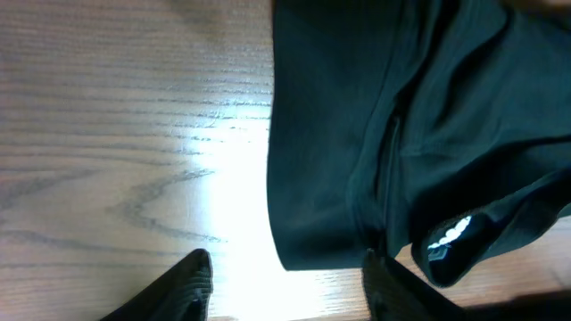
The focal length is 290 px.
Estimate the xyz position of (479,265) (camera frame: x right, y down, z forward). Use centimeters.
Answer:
(19.1, 10.4, 28.6)

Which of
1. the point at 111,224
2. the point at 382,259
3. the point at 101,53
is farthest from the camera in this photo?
the point at 111,224

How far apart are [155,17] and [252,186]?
4.48 inches

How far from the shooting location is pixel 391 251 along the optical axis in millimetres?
245

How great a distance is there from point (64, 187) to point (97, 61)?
86 mm

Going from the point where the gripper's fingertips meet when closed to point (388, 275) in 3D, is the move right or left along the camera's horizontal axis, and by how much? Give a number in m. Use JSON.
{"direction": "right", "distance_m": 0.026}

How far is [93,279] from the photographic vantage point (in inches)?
8.66

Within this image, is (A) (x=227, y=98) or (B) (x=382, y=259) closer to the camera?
(B) (x=382, y=259)

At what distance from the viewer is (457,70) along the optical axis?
179mm

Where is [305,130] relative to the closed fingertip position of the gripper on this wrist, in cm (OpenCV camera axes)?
(1.2, -5.3, 8.9)

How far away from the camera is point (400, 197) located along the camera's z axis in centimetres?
22.2

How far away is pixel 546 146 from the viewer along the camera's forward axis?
21.6cm

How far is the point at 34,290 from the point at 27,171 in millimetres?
108

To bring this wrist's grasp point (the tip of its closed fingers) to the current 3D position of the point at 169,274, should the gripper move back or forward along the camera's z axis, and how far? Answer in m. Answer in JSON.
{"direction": "back", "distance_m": 0.023}

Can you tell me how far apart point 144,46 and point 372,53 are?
124 mm

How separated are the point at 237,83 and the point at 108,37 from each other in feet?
0.22

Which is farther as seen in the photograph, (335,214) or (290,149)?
(335,214)

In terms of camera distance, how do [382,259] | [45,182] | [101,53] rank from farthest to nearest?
1. [45,182]
2. [101,53]
3. [382,259]

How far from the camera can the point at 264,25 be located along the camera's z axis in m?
0.15

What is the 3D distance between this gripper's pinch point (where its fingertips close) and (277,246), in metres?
0.14

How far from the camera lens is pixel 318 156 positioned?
0.20 metres

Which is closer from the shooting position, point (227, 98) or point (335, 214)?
point (227, 98)

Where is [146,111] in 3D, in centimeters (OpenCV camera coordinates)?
(-8.0, -2.8, 16.4)

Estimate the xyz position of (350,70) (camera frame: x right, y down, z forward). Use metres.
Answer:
(0.036, -0.053, 0.169)

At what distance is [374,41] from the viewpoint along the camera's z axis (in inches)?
6.41

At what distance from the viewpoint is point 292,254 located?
9.31 inches

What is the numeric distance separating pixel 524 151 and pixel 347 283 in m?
0.18
